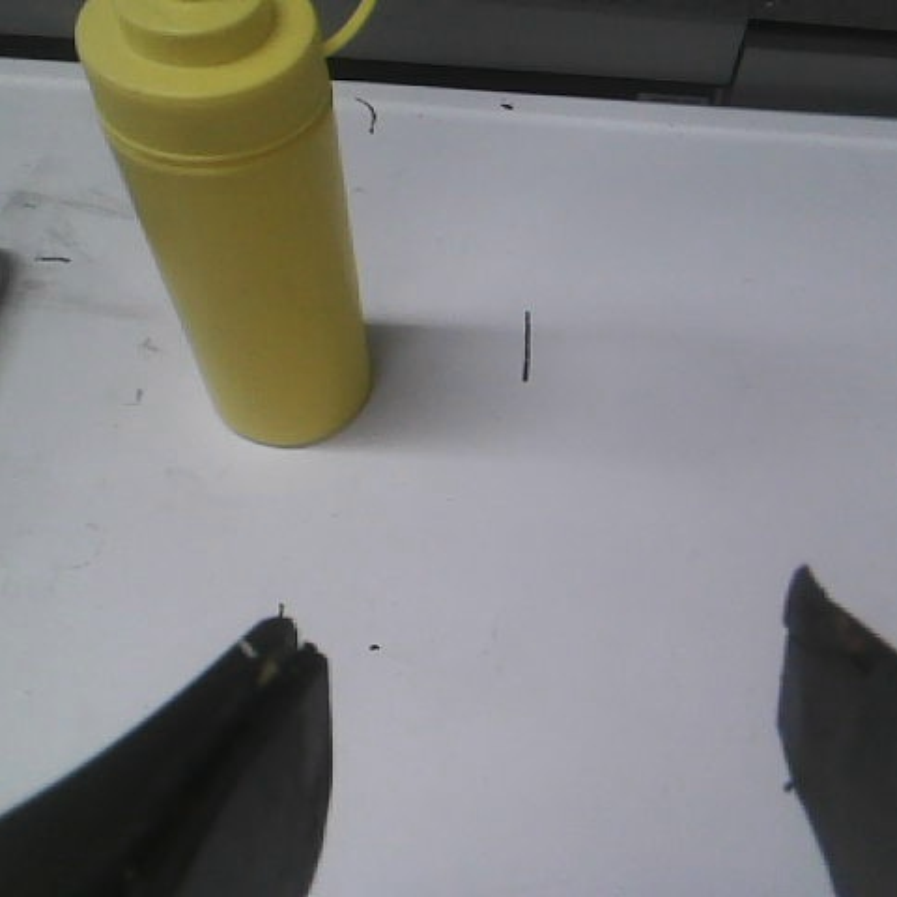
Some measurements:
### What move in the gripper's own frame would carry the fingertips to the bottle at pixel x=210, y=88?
8.2 centimeters left, 6.9 centimeters up, 14.3 centimeters forward

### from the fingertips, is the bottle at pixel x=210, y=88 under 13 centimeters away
no

